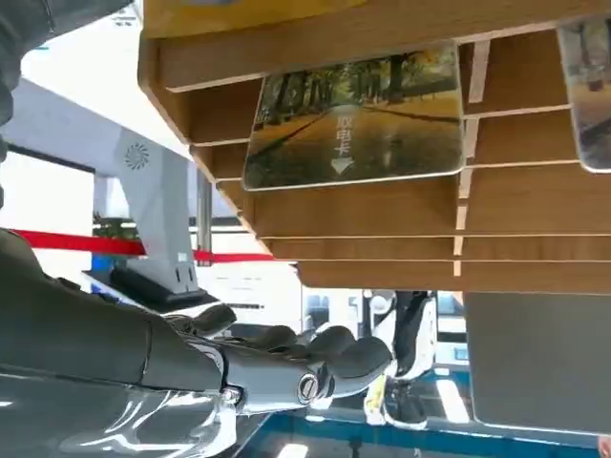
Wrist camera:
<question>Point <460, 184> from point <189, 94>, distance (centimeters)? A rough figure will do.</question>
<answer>11 centimeters.</answer>
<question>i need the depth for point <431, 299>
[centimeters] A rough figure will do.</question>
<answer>214 centimeters.</answer>
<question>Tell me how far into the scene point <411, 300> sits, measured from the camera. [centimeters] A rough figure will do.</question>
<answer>210 centimeters.</answer>
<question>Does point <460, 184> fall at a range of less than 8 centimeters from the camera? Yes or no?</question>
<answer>No.</answer>
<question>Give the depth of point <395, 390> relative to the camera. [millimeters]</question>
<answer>2129 millimeters.</answer>
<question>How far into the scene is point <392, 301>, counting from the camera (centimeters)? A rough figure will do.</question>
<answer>194 centimeters.</answer>
